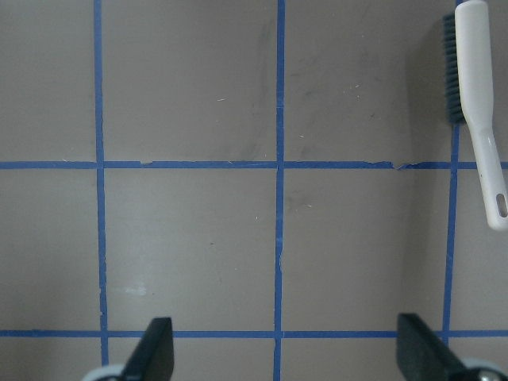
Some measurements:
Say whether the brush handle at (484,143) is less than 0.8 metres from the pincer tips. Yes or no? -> yes
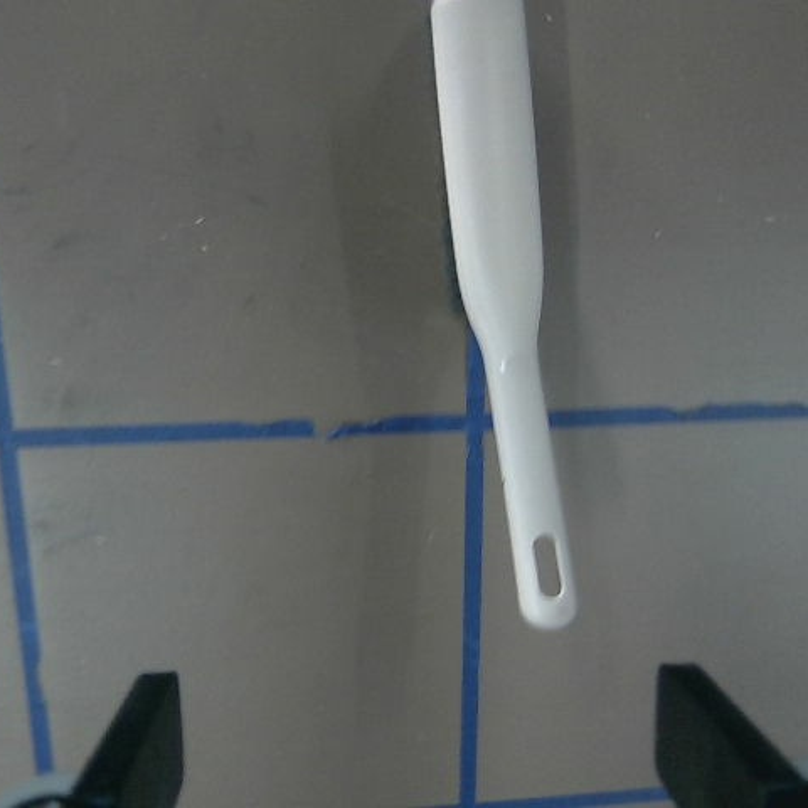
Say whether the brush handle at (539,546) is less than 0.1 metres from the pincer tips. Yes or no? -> no
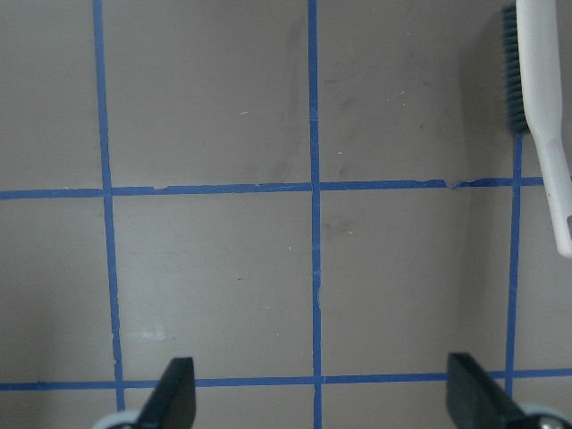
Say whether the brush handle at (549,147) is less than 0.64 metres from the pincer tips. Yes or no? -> yes
